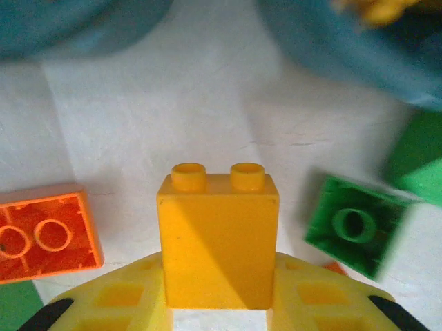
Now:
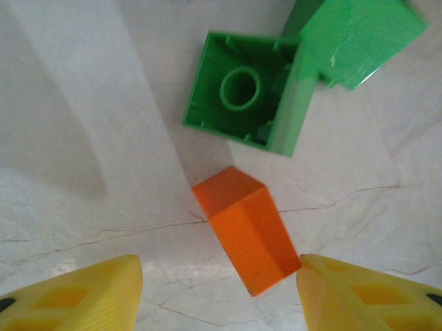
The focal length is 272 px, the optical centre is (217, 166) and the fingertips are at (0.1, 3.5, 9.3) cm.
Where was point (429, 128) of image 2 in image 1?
out of view
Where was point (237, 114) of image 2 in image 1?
[349, 242]
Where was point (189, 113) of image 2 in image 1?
[309, 234]
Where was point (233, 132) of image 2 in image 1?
[343, 257]
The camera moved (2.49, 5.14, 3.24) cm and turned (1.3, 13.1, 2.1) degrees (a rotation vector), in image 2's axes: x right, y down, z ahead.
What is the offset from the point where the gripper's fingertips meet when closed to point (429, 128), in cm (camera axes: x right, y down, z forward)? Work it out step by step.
Same point in image 1: out of view, so can't triangulate
Depth by eye ≈ 12.9 cm
Right of the camera = (x − centre x) × depth / focal length = (429 − 217) × 12.9 / 272 = 10.1 cm
Down from the camera = (y − centre y) × depth / focal length = (128 − 166) × 12.9 / 272 = -1.8 cm
From the fingertips = (right, down, depth) − fingertips = (10.1, -1.8, 12.9) − (0.1, 3.5, 9.3) = (10.0, -5.3, 3.6) cm
Between the fingers? no
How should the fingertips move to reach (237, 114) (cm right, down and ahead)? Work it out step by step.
Same point in image 1: (349, 242)
Lens distortion: small
Corrected for the turn = (349, 242) rotated by (-1.3, -13.1, -2.1) degrees = (282, 239)
Disparity in y = 239 − 114 = 125 px
Pixels from centre = 239 − 166 = 73 px
Depth = (focal length × move down − pixels from centre × move ahead) / disparity = (272 × 5.14 − 73 × 3.24) / 125 = (1398.08 − 236.52) / 125 = 1161.56 / 125 = 9.3 cm
Right of the camera = (x − centre x) × depth / focal length = (237 − 217) × 9.3 / 272 = 0.7 cm
Down from the camera = (y − centre y) × depth / focal length = (114 − 166) × 9.3 / 272 = -1.8 cm
From the fingertips = (right, down, depth) − fingertips = (0.7, -1.8, 9.3) − (0.1, 3.5, 9.3) = (0.6, -5.3, 0.0) cm
Between the fingers? no
